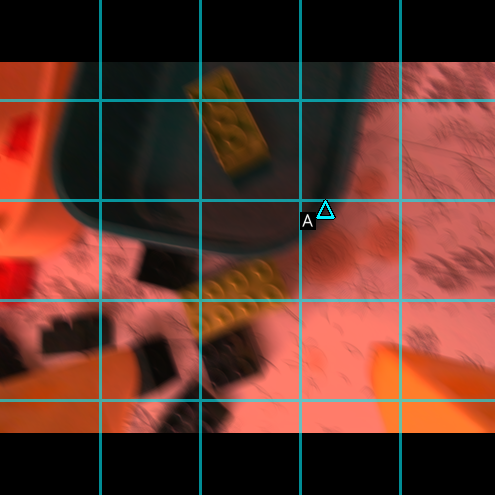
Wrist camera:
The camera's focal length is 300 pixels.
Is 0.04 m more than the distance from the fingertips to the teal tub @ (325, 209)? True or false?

false

